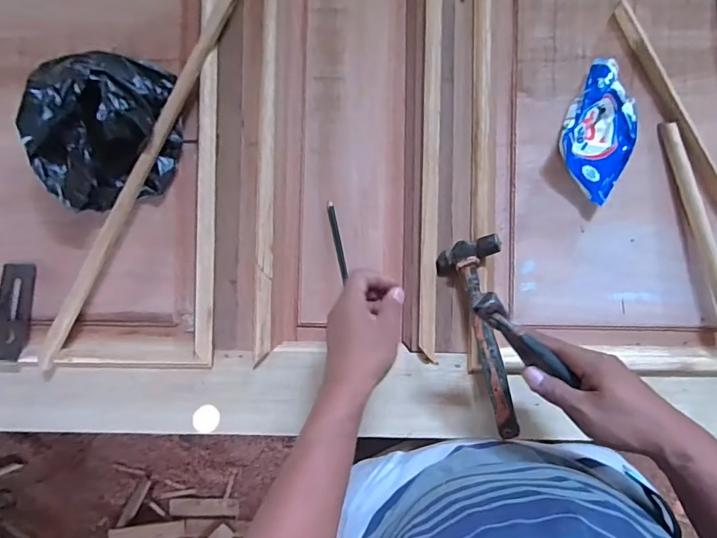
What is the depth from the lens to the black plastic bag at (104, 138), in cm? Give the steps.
Edges: (17, 130), (182, 130)
True size across the line of sight ≈ 20.4 cm
Size in the image = 182 - 17 = 165 px
Focal length ≈ 480 px
Depth = focal length × true size / size in the image = 480 × 20.4 / 165 = 59.3 cm
